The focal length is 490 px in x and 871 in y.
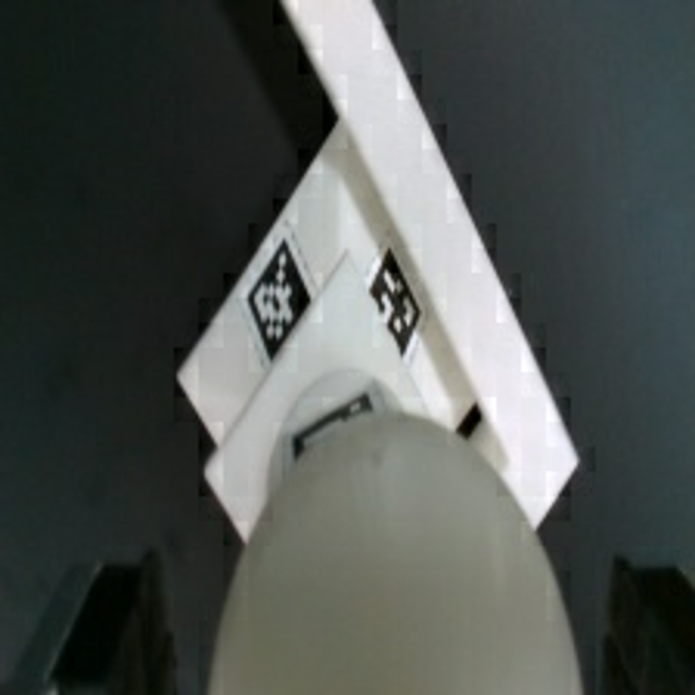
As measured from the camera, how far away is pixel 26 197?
0.617 feet

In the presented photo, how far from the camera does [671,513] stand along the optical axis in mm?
232

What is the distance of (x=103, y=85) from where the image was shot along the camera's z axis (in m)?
0.186

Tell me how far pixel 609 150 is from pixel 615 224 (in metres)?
0.018

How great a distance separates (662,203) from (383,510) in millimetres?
196

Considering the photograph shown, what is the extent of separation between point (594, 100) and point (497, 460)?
3.67 inches

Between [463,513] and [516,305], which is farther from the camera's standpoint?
[516,305]

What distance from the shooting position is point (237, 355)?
19.1 centimetres

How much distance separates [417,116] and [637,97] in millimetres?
104

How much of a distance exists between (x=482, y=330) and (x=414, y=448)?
4.31 inches

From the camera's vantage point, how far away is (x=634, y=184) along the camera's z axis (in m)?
0.209

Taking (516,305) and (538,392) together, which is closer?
(538,392)

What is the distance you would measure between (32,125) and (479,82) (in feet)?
0.567

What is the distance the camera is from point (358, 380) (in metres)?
0.142

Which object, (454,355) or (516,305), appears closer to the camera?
(454,355)

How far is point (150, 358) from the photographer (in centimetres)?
20.0

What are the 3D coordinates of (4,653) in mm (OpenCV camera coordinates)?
(-150, 76, 211)

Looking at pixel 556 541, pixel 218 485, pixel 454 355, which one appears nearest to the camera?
pixel 218 485

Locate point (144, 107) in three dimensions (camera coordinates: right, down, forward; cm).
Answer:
(-8.0, -5.0, 18.8)

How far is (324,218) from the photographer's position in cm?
18.6

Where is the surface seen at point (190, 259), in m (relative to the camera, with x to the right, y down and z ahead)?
(-0.065, -0.019, 0.197)

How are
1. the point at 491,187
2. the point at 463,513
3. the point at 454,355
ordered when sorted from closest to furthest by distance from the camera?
the point at 463,513 < the point at 454,355 < the point at 491,187

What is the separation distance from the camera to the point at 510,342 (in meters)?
0.181
